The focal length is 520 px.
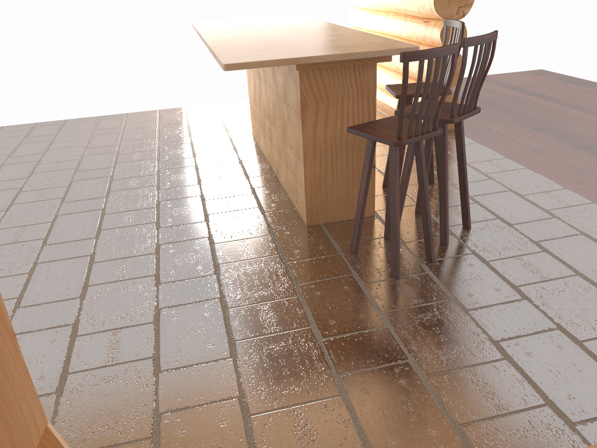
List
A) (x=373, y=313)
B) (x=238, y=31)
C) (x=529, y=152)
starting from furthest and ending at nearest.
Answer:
(x=529, y=152), (x=238, y=31), (x=373, y=313)

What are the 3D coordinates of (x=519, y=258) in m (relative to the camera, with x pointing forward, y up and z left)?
(3.26, -0.22, -1.40)

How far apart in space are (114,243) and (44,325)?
96 cm

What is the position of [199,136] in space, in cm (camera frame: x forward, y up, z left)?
(615, 104, 117)

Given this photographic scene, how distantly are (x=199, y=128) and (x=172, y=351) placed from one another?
14.1ft

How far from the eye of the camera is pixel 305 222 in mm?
3850

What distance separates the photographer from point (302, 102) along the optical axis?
11.3 feet

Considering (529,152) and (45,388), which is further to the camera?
(529,152)

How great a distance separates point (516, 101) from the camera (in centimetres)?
685

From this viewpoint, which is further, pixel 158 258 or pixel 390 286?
pixel 158 258

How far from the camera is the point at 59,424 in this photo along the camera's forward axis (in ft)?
7.32

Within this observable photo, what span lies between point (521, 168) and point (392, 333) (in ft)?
8.91

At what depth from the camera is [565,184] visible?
4288mm

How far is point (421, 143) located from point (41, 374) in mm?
2350

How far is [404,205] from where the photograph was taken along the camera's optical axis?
4.08 metres

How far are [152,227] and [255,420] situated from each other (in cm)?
215

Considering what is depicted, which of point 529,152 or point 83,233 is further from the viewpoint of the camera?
point 529,152

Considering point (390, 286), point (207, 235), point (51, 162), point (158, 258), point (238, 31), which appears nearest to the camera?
point (390, 286)

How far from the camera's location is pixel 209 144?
5.83m

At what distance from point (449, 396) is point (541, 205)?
2.26m

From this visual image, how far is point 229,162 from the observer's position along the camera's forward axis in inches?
206

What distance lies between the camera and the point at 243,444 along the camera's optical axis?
2084 millimetres

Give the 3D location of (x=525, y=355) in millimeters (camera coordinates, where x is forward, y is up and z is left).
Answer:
(2467, -627, -1083)
